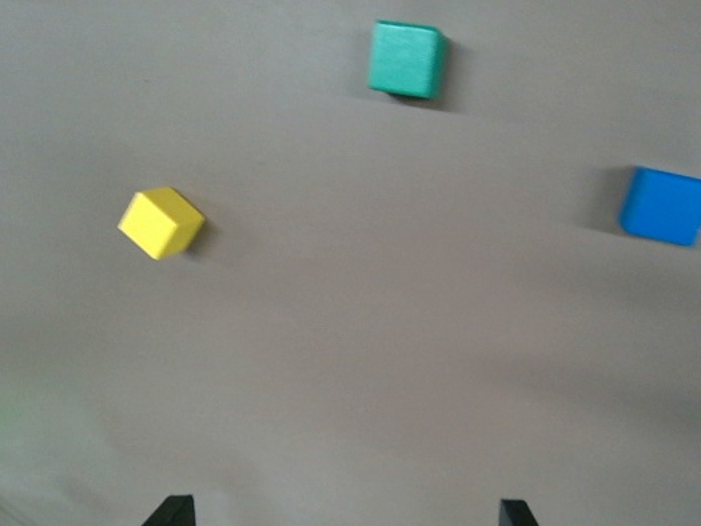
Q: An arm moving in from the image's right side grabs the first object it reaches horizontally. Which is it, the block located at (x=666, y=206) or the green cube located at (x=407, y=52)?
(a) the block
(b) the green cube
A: a
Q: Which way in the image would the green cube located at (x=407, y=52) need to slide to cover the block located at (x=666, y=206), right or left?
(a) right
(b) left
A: a
